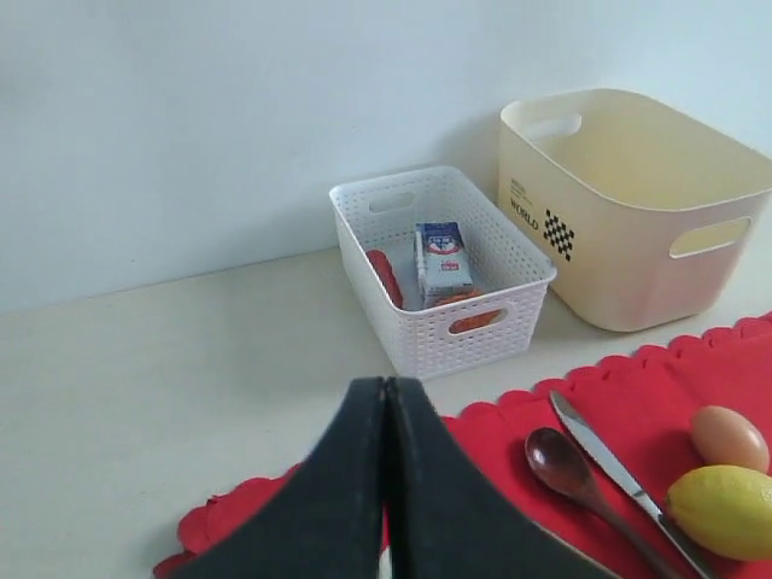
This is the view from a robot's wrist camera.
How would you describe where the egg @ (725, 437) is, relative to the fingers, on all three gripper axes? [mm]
236 right, 188 down, 247 forward
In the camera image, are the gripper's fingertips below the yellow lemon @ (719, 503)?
no
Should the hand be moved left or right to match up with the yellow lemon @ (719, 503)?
right
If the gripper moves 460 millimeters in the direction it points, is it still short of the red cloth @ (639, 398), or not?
no
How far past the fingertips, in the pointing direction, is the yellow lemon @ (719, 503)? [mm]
191
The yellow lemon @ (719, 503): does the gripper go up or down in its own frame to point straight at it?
down
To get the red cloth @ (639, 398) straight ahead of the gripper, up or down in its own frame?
down
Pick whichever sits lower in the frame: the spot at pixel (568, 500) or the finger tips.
the spot at pixel (568, 500)
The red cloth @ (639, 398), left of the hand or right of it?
right
